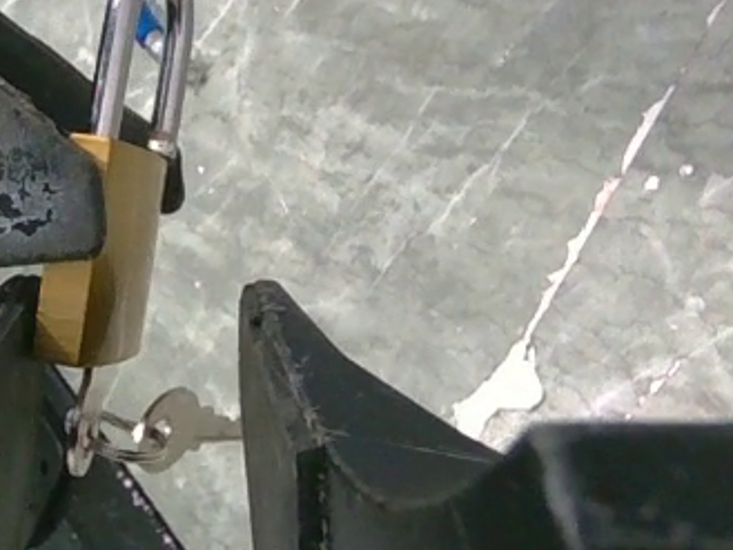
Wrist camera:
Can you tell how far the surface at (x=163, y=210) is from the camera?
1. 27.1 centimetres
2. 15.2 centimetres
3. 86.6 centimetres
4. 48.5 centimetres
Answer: 2
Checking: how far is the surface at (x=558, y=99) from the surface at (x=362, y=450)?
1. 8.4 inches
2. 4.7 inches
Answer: 1
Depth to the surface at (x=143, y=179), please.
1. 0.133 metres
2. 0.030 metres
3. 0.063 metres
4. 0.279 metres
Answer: 1
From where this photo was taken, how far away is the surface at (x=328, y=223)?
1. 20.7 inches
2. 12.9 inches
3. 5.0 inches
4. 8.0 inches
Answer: 2
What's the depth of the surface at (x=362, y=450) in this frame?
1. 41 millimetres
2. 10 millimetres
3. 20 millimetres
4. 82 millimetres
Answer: 4
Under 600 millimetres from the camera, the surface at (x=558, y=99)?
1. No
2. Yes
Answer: 2
